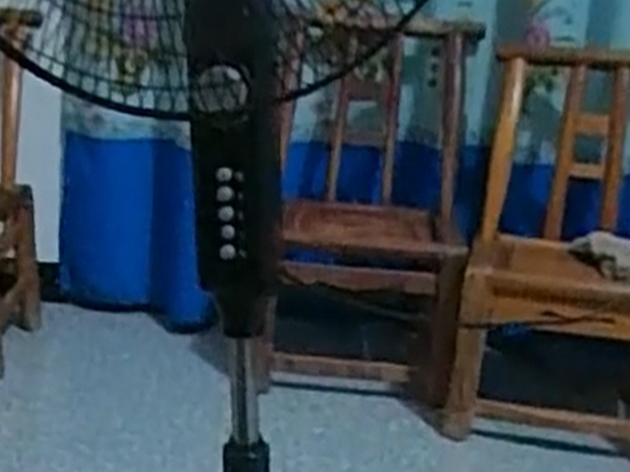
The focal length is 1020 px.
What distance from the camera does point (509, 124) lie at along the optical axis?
1833mm

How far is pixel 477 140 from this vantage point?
192.7cm

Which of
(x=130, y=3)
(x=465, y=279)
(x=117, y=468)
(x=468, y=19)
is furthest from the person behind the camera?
(x=468, y=19)

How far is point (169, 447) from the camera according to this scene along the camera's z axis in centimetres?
154.6

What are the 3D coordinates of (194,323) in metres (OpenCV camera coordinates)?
(-0.224, 0.164, 1.877)

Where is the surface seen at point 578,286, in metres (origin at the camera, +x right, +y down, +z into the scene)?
(0.398, 0.079, 1.575)

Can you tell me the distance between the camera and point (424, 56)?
1.840 metres

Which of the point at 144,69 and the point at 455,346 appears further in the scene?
the point at 455,346

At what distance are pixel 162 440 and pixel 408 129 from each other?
77.1 centimetres

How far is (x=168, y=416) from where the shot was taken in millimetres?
1616

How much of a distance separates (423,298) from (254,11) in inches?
43.24

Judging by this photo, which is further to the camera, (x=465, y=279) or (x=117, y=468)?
(x=465, y=279)

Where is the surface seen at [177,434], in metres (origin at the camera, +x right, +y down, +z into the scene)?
(-0.217, 0.312, 1.573)

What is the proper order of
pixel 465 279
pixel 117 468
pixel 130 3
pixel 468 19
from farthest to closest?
pixel 468 19 > pixel 465 279 > pixel 117 468 > pixel 130 3

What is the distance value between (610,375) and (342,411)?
445 millimetres

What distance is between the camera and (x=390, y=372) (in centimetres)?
176.0

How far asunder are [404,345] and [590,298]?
399mm

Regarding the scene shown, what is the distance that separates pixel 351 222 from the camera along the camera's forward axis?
68.74 inches

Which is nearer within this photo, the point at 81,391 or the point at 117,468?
the point at 117,468

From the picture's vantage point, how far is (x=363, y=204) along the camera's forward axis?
6.131ft

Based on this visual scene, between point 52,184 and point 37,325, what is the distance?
0.280 metres

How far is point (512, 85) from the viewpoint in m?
1.773

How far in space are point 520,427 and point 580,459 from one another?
4.08 inches
